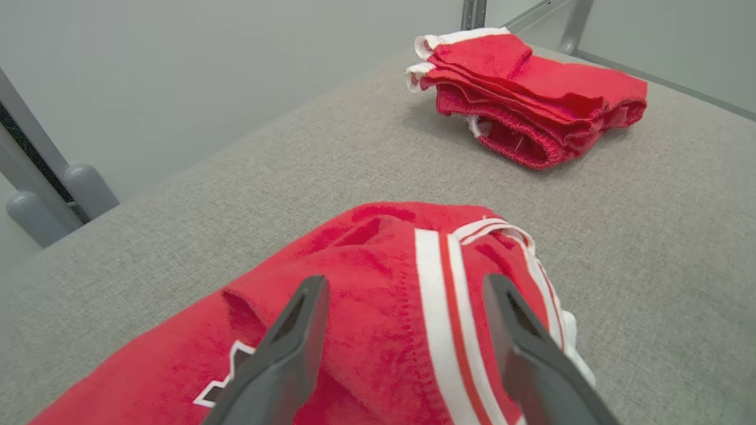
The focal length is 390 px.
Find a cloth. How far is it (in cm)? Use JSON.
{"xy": [540, 105], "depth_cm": 27.0}
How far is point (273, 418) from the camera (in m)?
0.067
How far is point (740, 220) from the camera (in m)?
0.273
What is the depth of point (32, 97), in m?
0.419
